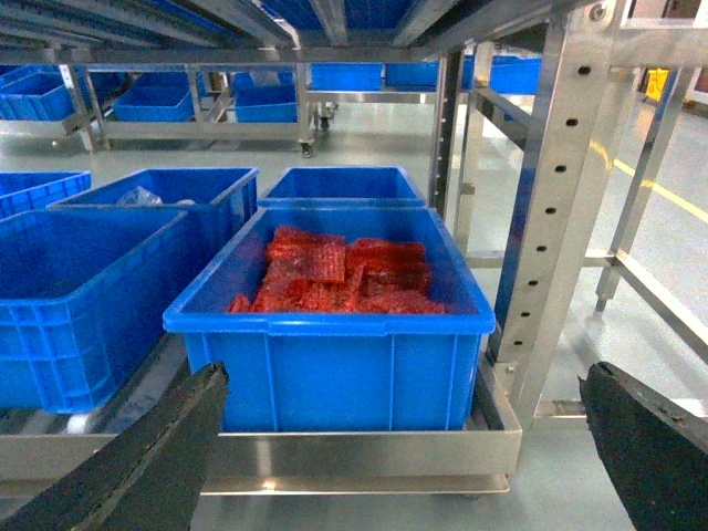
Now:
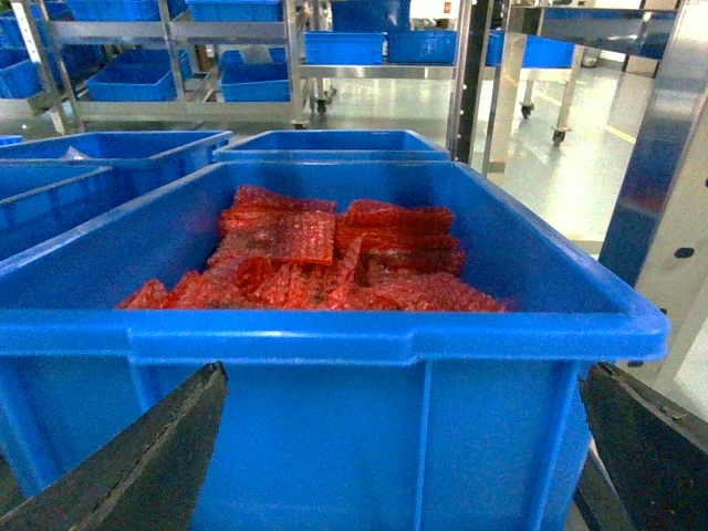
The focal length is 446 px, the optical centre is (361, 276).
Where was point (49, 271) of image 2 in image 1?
[205, 292]
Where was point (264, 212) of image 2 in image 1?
[296, 245]
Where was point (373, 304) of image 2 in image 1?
[370, 309]
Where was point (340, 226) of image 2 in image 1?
[348, 255]
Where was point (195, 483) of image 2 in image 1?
on the gripper
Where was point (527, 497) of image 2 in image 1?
[443, 402]
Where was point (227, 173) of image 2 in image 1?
[268, 216]
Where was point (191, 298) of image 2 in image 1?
[269, 305]
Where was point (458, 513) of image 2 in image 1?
[411, 412]
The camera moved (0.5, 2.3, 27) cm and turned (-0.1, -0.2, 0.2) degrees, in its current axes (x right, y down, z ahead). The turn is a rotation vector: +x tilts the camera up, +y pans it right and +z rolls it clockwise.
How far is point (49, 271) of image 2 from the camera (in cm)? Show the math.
In image 1: (205, 292)
Lens distortion: small
Without the rotation = (205, 292) rotated by (0.1, 0.2, -0.2) degrees = (207, 292)
Shift in x = 207 - 49 = 158 px
Pixels from centre = 207 - 361 = -154 px
Depth = (focal length * move right - pixels from centre * move ahead) / shift = (446 * 0.5 - (-154) * 27) / 158 = (223 - (-4158)) / 158 = 4381 / 158 = 27.7 cm
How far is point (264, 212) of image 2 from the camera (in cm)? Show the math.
In image 1: (296, 245)
Lens distortion: small
Without the rotation = (296, 245) rotated by (0.1, 0.2, -0.2) degrees = (297, 244)
Shift in x = 297 - 264 = 33 px
Pixels from centre = 297 - 361 = -64 px
Depth = (focal length * move right - pixels from centre * move ahead) / shift = (446 * 0.5 - (-64) * 27) / 33 = (223 - (-1728)) / 33 = 1951 / 33 = 59.1 cm
